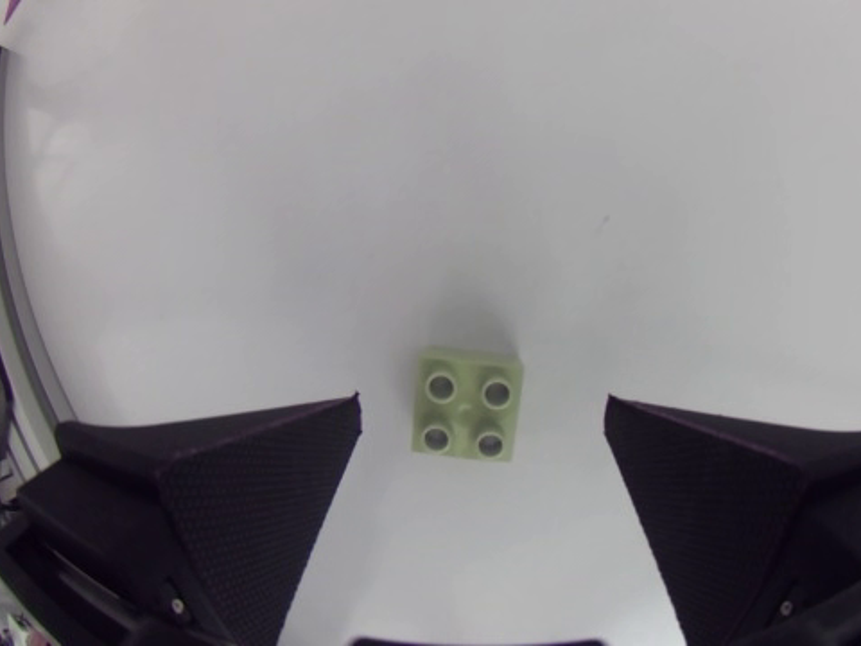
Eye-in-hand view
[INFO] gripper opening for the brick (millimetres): 31
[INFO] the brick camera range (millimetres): 120
